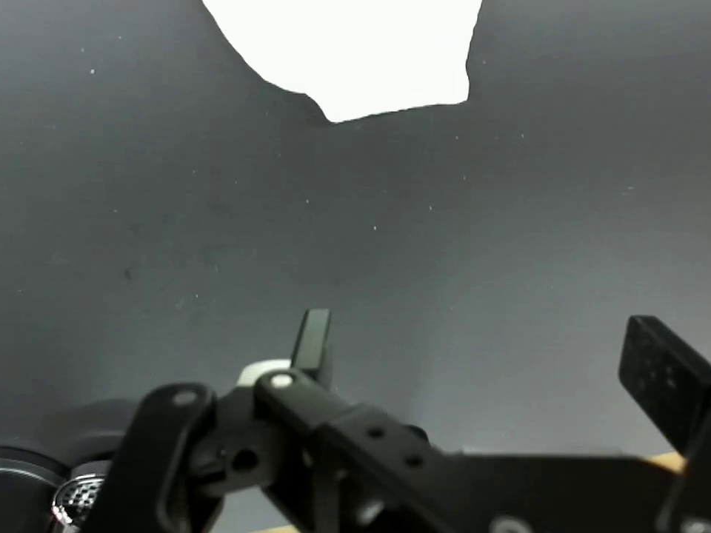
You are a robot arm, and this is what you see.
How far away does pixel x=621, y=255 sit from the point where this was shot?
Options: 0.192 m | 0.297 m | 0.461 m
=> 0.461 m
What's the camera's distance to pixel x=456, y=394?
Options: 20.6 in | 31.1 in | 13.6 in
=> 20.6 in
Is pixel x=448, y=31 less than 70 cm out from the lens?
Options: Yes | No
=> Yes
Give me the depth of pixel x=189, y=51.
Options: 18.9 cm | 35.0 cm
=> 35.0 cm
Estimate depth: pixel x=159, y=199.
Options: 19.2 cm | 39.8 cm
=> 39.8 cm
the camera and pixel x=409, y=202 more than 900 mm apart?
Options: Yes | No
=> No
